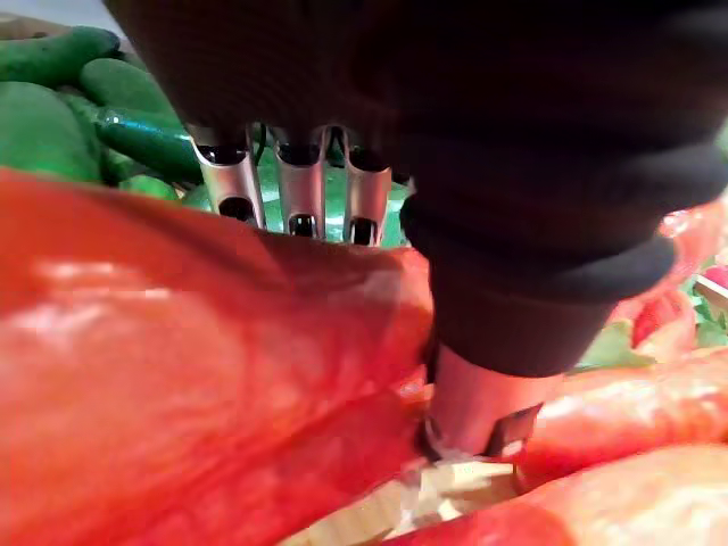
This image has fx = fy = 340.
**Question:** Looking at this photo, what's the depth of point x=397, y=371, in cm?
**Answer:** Maybe 9.6 cm.

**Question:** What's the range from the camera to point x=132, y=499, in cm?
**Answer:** Depth: 6.2 cm.

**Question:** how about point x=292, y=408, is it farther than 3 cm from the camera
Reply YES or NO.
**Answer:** YES.

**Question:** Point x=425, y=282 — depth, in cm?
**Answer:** 9.9 cm or so.

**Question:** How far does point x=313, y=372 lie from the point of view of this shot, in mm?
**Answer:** Estimated at 82 mm.

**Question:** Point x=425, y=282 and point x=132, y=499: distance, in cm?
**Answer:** Looks like 8.0 cm.

